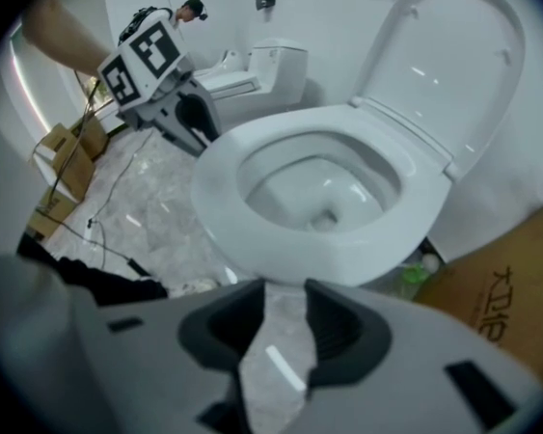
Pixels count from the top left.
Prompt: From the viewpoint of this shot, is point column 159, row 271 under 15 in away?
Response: Nope.

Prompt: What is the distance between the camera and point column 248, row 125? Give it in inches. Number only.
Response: 9.4

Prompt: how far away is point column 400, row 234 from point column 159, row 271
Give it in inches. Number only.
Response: 32.4

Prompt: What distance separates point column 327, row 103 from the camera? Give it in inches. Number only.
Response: 27.3

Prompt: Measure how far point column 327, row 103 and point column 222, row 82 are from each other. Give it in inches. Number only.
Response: 23.8

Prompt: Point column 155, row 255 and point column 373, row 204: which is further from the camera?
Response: point column 155, row 255

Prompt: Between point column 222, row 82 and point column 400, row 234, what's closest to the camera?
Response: point column 400, row 234

